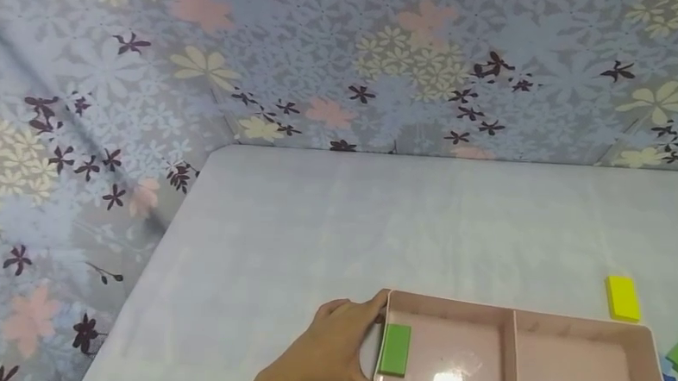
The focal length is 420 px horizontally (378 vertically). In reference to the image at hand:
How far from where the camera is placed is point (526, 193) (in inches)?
26.03

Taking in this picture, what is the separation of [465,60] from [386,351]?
1.324ft

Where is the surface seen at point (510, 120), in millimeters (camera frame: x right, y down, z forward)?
(255, -115, 594)

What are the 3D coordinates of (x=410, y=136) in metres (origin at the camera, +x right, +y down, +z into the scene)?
(0.119, -0.100, 0.678)

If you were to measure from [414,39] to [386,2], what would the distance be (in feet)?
0.202

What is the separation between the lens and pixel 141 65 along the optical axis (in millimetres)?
604

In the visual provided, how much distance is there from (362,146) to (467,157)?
18.5 cm

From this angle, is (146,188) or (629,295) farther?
(146,188)

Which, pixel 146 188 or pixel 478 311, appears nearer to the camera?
pixel 478 311

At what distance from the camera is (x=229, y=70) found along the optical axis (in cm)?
62.1

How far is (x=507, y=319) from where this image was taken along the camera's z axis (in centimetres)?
51.3

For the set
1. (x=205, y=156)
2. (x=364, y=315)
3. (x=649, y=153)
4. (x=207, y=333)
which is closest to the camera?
(x=364, y=315)

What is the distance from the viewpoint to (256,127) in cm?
73.8

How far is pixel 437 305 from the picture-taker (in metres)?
0.526

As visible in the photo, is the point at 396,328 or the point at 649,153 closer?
the point at 396,328

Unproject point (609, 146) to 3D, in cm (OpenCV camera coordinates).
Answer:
(43.3, -7.8, 63.3)

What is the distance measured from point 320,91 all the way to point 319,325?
352 mm

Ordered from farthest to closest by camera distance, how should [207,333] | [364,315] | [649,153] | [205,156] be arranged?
[205,156] → [649,153] → [207,333] → [364,315]

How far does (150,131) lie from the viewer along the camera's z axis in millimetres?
675

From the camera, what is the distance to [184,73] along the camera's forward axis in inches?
25.08

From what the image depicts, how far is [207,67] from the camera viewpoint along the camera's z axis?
61.8 cm

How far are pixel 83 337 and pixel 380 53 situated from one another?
0.564 metres

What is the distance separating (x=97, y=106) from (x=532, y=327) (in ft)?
2.092
